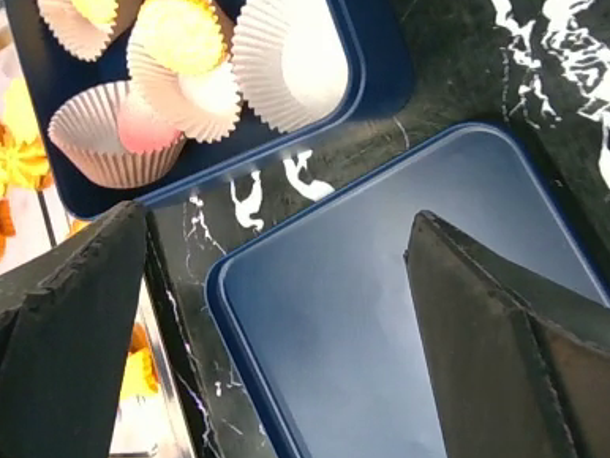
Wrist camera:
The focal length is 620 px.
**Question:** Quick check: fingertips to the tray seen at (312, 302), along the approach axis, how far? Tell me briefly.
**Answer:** 0.060 m forward.

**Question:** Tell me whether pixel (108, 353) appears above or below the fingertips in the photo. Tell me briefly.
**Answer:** Pixel (108, 353) appears below the fingertips in the photo.

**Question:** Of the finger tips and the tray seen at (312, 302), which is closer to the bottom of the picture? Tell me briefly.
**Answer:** The tray seen at (312, 302) is nearer the bottom of the picture than the finger tips.

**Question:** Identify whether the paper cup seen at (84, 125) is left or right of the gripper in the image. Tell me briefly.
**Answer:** The paper cup seen at (84, 125)? left.

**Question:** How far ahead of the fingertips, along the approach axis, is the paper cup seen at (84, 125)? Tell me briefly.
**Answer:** 0.148 m or so.

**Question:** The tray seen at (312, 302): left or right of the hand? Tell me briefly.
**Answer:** Right!

